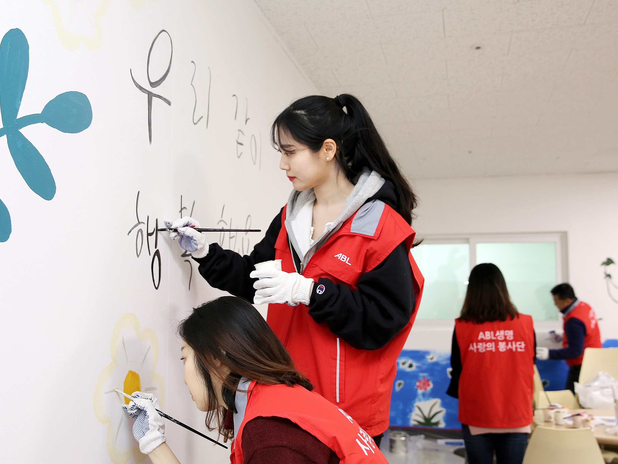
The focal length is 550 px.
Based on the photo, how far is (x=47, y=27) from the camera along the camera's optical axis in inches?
38.8

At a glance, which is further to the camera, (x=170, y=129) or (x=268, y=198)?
(x=268, y=198)

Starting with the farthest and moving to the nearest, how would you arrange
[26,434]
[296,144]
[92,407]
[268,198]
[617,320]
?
[617,320] > [268,198] > [296,144] > [92,407] > [26,434]

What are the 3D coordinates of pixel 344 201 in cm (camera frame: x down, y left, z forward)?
(-8, -10, 153)

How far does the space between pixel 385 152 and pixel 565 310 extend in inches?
172

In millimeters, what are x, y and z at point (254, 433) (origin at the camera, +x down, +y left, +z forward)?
(338, 92, 909)

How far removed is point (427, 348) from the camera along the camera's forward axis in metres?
5.92

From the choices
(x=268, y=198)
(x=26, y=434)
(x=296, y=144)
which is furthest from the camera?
(x=268, y=198)

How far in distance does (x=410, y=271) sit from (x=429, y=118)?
2847 mm

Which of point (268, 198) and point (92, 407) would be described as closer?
point (92, 407)

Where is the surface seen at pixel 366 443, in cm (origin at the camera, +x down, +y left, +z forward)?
(39, -11, 100)

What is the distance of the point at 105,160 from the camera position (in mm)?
1169

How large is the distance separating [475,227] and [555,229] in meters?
0.80

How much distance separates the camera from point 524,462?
274cm

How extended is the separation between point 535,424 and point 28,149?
322 centimetres

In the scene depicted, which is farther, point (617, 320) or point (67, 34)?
point (617, 320)

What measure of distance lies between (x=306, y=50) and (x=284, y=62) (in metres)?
0.18

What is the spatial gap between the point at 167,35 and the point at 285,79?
1349 mm

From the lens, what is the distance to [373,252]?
1.37 meters

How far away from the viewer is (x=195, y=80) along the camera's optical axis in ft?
5.35

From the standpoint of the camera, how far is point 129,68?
4.17ft

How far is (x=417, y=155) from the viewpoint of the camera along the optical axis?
5.14 m

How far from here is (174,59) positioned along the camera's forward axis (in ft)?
4.91
